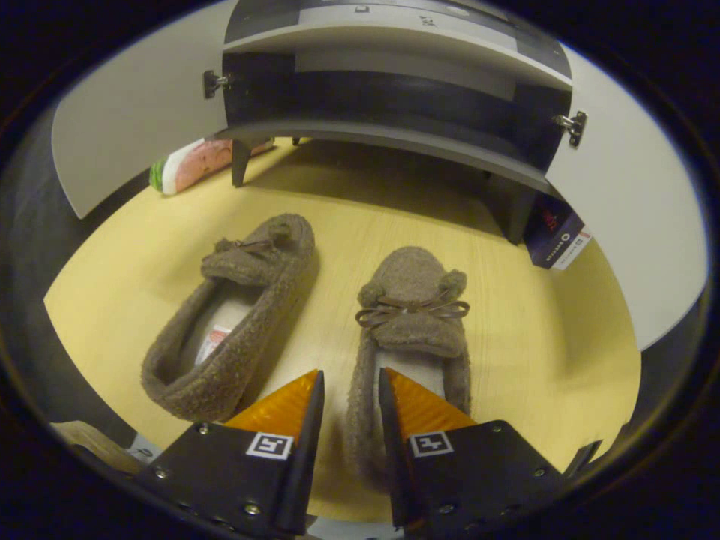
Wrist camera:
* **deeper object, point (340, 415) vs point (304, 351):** point (304, 351)
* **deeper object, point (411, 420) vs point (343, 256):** point (343, 256)
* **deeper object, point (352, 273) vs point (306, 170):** point (306, 170)
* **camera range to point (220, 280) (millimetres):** 181
